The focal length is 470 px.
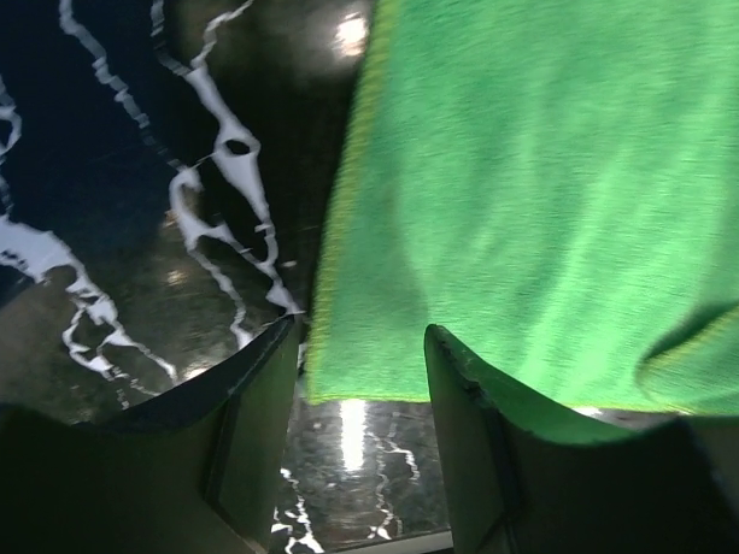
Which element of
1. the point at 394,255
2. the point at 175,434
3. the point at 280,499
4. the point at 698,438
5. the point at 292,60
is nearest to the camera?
the point at 698,438

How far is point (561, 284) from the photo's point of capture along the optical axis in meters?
0.166

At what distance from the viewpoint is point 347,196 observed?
0.443ft

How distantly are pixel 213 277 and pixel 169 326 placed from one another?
2.3 cm

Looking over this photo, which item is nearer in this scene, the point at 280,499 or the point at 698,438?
the point at 698,438

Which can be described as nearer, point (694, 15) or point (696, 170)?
point (694, 15)

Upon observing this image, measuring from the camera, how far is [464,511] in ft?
0.311

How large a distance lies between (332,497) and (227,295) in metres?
0.114

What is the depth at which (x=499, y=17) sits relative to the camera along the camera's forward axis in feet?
0.386

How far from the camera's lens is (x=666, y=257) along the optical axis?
0.169 metres

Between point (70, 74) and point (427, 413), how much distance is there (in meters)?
0.161

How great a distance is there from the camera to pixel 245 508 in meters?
0.093

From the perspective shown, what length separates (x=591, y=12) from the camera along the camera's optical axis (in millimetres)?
121

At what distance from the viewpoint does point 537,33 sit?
12.1cm

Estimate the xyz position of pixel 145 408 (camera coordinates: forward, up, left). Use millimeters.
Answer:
(79, -23, 38)

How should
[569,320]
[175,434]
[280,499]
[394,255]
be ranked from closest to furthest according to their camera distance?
[175,434]
[394,255]
[569,320]
[280,499]

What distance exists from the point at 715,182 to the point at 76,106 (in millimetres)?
191

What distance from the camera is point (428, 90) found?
124 millimetres

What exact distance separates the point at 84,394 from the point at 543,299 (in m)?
0.159

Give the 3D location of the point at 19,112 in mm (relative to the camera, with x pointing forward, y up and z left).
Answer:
(107, 38, 81)

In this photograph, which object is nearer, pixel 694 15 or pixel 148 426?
pixel 148 426

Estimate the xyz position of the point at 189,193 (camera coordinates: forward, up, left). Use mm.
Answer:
(125, 22, 48)

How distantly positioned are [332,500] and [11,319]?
0.469ft
